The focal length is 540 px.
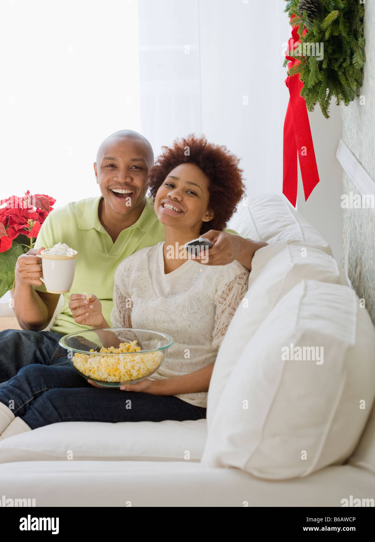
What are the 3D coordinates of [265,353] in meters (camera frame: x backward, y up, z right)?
(-0.89, -0.14, 0.13)

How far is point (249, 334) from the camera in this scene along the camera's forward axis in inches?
44.8

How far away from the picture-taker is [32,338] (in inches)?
72.1

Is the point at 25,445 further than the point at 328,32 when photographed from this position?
No

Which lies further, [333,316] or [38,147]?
[38,147]

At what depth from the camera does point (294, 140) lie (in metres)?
2.28

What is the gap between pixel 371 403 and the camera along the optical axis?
90 cm

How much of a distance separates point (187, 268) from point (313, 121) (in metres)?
1.06

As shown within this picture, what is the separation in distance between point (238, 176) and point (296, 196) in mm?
701

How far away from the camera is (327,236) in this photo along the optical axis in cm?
243

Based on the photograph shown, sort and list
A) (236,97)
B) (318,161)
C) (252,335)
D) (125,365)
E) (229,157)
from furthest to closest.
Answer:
(236,97), (318,161), (229,157), (125,365), (252,335)

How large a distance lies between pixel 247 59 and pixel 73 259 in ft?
7.28

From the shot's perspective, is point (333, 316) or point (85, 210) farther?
point (85, 210)

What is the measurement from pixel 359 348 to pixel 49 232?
135cm

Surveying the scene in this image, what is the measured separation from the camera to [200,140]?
5.69ft

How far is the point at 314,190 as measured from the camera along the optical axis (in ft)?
7.80

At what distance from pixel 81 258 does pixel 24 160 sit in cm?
182

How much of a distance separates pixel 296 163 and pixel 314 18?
2.58 feet

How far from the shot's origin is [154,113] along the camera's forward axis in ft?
10.8

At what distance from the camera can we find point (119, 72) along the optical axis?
3.29m

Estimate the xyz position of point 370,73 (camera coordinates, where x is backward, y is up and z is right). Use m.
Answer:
(-1.38, 0.51, 0.47)

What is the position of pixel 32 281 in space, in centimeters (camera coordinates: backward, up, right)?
(-166, -3, -48)

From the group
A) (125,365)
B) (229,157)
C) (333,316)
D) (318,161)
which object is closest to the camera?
(333,316)
